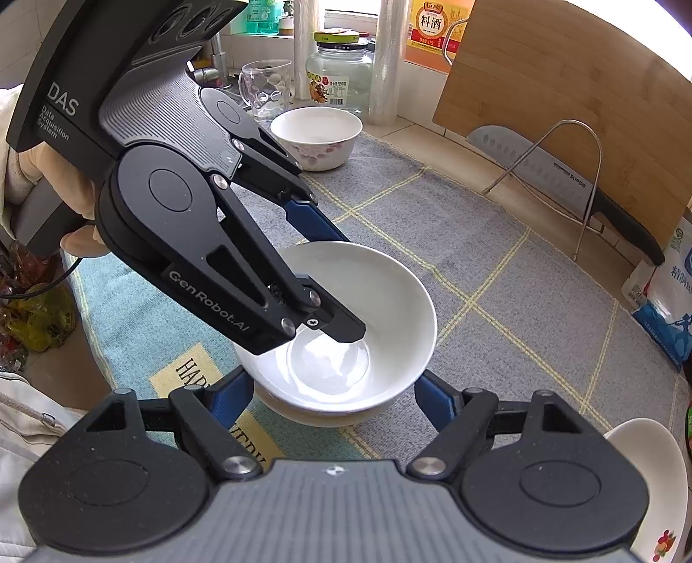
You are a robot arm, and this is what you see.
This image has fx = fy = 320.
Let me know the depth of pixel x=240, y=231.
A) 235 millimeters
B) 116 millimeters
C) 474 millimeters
B) 116 millimeters
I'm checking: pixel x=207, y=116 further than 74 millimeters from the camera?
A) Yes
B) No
A) Yes
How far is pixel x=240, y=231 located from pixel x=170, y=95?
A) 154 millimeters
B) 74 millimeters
B) 74 millimeters
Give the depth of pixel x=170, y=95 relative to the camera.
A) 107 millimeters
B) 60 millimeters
A) 107 millimeters
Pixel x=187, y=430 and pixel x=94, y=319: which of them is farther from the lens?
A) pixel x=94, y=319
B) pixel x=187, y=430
A) pixel x=94, y=319
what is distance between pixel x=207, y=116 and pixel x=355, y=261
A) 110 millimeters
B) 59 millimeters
A) 110 millimeters
